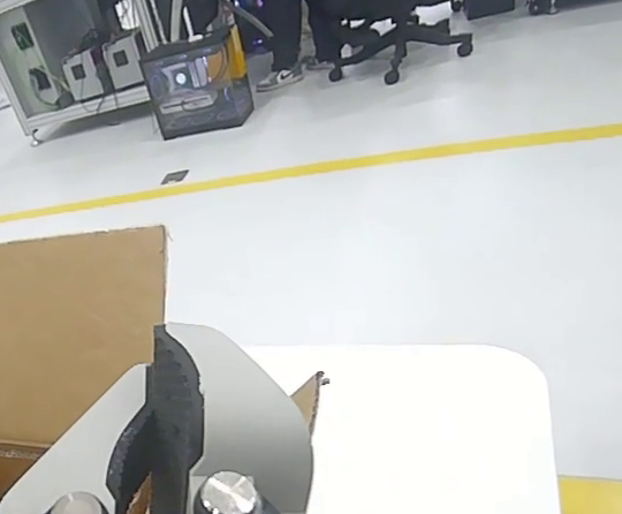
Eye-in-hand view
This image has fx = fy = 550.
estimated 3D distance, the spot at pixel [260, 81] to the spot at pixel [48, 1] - 1.4 m
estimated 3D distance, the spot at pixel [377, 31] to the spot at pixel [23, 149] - 2.2 m
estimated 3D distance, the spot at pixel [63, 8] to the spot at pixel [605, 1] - 2.9 m
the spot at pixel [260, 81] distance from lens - 3.3 m
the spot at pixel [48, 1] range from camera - 3.3 m
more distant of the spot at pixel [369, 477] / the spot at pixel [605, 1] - The spot at pixel [605, 1]
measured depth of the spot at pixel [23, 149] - 3.5 m
